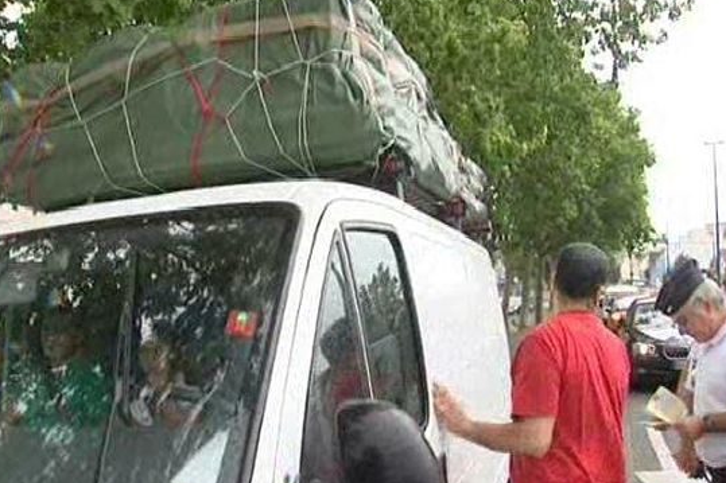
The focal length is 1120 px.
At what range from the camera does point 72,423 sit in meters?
2.43

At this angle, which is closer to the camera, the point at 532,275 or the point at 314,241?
the point at 314,241

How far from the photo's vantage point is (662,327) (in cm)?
1961

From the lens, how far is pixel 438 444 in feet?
11.3

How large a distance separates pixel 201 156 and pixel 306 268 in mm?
933

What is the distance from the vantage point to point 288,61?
3.34m

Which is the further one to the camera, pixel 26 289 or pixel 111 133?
pixel 111 133

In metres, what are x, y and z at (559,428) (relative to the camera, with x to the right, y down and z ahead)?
(0.68, 0.65, 3.87)

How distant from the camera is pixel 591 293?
4.03 meters

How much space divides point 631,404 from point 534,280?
135 ft

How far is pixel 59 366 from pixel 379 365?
34.2 inches

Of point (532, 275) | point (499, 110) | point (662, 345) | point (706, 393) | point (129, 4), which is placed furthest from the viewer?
point (532, 275)

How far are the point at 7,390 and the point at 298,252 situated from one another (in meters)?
0.78

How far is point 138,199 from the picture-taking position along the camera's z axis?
2.97m

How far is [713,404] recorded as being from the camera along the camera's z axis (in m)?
4.45

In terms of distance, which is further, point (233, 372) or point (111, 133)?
point (111, 133)

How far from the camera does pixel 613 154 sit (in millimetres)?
35359

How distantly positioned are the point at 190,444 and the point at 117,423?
19 cm

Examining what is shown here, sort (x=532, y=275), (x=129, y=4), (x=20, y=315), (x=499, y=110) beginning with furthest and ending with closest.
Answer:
(x=532, y=275)
(x=499, y=110)
(x=129, y=4)
(x=20, y=315)

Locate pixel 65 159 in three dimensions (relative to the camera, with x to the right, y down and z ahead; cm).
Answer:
(-96, -26, 359)

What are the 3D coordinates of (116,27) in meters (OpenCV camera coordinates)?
(-1.31, -1.13, 5.92)

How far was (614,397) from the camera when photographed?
3.96 m

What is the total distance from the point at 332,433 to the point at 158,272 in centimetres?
57
